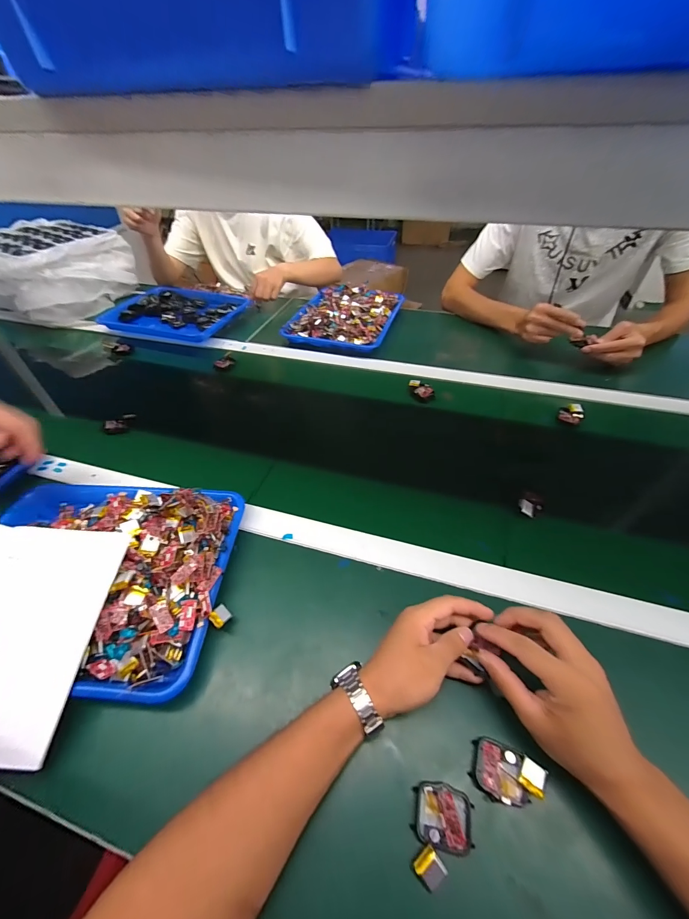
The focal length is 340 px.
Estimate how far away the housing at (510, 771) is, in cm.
29.8
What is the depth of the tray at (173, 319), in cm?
92.7
